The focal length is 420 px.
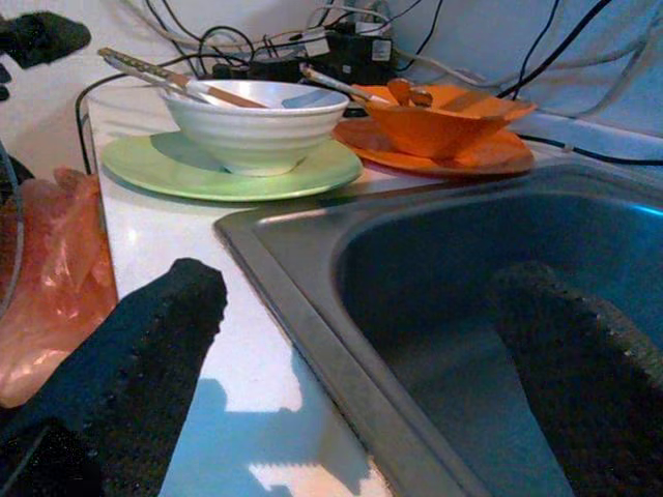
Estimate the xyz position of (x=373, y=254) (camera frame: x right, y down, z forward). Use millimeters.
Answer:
(34, 8, 328)

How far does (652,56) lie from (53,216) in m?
0.721

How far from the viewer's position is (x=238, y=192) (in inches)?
13.20

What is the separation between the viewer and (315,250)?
0.896ft

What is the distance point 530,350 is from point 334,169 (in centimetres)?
31.8

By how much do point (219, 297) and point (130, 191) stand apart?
28.5 centimetres

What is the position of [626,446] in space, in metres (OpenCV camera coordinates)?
(0.046, 0.031, 0.064)

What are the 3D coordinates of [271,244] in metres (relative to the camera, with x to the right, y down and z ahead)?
(-0.039, 0.001, 0.274)

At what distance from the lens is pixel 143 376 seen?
0.213ft

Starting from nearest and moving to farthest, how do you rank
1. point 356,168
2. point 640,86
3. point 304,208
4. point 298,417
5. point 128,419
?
1. point 128,419
2. point 298,417
3. point 304,208
4. point 356,168
5. point 640,86

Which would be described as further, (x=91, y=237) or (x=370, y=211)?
(x=91, y=237)

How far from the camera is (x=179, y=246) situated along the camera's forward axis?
0.882ft

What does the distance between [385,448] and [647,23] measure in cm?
52.3

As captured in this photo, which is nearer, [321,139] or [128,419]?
[128,419]

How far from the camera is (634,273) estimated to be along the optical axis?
15.61 inches

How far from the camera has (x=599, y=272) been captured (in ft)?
1.363

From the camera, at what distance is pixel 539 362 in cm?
8.2

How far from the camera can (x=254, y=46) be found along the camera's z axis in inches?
33.15

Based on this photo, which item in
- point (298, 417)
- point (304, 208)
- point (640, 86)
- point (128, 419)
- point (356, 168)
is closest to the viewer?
point (128, 419)

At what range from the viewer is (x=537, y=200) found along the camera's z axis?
40.8 centimetres

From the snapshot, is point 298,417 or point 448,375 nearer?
point 298,417

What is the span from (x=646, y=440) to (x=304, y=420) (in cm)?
11.8

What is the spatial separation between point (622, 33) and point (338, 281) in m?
0.450
